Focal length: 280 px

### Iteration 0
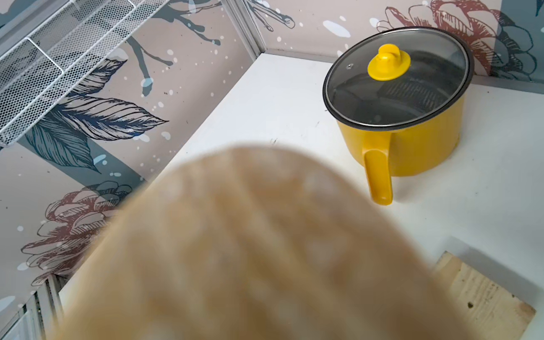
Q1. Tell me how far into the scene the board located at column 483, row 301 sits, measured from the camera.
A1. approx. 11.1 inches

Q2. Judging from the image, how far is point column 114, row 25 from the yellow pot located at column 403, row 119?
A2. approx. 20.7 inches

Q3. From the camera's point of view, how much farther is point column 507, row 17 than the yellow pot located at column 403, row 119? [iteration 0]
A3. approx. 2.8 inches

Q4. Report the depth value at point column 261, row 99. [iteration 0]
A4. approx. 25.7 inches


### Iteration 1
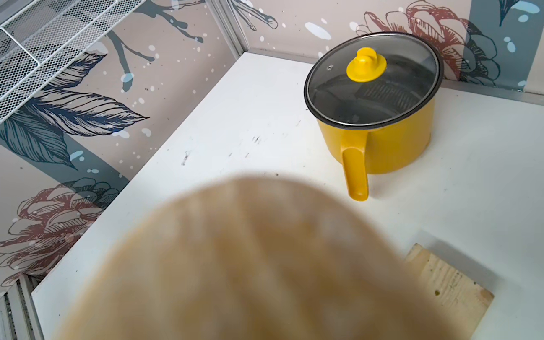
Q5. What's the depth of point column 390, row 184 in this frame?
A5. approx. 16.6 inches

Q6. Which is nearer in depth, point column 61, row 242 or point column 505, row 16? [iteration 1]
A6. point column 505, row 16

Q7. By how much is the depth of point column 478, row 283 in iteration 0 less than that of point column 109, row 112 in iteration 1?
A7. 13.5 inches


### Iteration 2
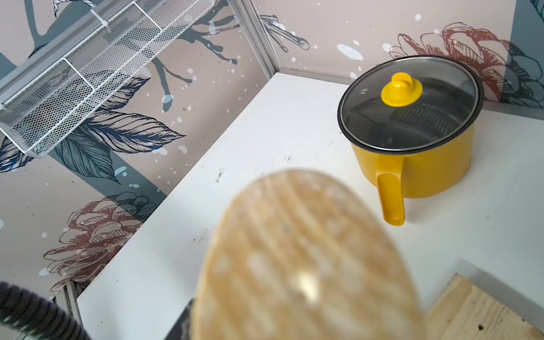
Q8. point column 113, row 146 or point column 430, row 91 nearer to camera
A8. point column 430, row 91

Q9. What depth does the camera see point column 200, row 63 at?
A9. approx. 27.7 inches

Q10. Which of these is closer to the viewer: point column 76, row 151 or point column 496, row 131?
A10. point column 496, row 131

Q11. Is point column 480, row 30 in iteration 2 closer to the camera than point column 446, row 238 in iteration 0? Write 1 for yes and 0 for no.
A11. 0

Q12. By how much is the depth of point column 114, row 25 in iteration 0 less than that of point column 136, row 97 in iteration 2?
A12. 4.9 inches

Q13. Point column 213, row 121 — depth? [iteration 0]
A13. approx. 27.2 inches

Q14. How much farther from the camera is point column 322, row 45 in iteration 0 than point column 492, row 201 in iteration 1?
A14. 11.4 inches

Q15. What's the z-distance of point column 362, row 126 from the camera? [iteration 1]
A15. approx. 13.3 inches

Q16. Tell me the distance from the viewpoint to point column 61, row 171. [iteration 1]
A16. approx. 23.8 inches

